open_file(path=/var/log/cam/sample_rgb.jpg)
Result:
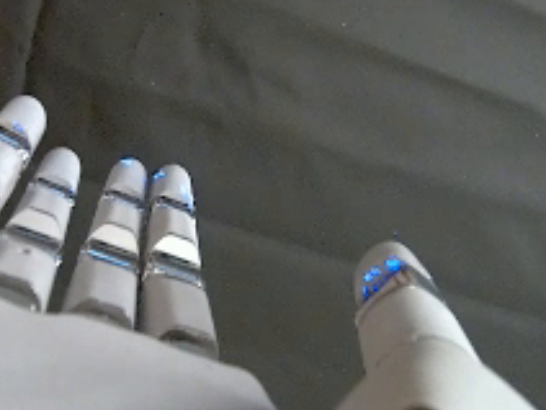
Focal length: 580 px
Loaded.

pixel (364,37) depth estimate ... 0.59 m
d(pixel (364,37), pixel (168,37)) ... 0.20 m
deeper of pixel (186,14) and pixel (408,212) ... Pixel (408,212)
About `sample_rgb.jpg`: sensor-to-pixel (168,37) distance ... 0.53 m
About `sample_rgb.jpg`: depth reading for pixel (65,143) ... 0.53 m
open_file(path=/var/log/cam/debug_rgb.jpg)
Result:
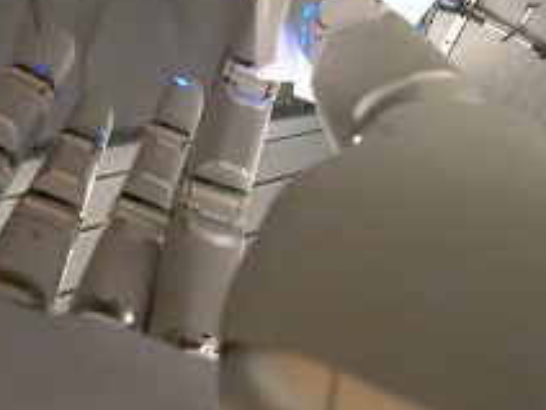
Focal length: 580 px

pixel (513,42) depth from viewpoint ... 1.95 m
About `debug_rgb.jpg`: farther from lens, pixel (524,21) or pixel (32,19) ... Pixel (524,21)
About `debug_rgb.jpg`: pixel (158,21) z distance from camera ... 0.78 m
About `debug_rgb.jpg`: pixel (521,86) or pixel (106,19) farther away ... Pixel (521,86)
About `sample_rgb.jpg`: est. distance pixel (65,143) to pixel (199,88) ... 0.14 m
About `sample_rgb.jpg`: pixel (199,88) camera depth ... 0.55 m
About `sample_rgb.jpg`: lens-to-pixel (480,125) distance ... 0.65 m
